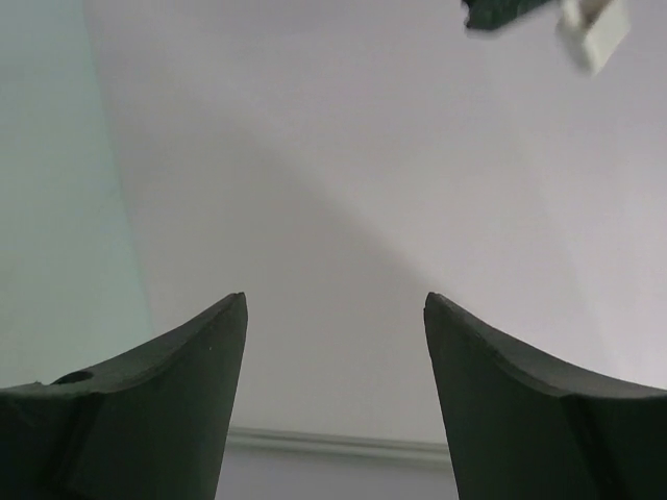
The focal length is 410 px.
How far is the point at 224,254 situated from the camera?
65.3cm

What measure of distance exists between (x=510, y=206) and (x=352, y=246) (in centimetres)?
22.8

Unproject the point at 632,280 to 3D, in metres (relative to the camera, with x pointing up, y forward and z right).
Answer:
(-0.039, 0.562, 0.410)

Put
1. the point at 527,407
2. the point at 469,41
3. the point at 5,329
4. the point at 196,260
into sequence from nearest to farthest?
1. the point at 527,407
2. the point at 5,329
3. the point at 469,41
4. the point at 196,260

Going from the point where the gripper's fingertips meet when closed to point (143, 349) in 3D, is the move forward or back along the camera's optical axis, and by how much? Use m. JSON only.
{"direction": "back", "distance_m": 0.058}

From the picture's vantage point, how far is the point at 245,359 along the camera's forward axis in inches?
28.96

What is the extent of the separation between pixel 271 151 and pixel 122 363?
52.2 cm

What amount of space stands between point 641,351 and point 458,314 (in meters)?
0.658

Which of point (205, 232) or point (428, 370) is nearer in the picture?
point (205, 232)

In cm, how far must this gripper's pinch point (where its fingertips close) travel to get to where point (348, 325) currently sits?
53.7

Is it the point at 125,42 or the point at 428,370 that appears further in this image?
the point at 428,370

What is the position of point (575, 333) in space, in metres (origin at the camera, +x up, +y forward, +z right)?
(-0.122, 0.610, 0.359)

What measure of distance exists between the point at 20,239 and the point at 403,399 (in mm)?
609

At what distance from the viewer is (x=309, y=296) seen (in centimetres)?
66.4

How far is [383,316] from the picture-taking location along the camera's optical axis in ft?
2.164

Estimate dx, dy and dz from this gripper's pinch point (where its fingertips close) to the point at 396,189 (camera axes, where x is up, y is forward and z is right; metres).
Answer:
(0.106, 0.423, 0.083)

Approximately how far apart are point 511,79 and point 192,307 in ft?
1.949

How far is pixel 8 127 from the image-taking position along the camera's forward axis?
0.416 meters

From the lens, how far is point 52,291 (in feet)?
1.574

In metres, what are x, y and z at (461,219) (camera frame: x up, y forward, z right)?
(0.047, 0.573, 0.173)

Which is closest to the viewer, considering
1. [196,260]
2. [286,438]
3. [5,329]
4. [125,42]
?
[5,329]

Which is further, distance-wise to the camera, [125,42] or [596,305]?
[596,305]

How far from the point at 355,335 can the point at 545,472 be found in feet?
2.046

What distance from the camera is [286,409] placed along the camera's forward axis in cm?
77.3

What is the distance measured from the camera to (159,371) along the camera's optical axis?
3.07 inches

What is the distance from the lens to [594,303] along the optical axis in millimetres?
585

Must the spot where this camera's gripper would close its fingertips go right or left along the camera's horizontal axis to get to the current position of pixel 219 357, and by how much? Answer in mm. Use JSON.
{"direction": "left", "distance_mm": 32}
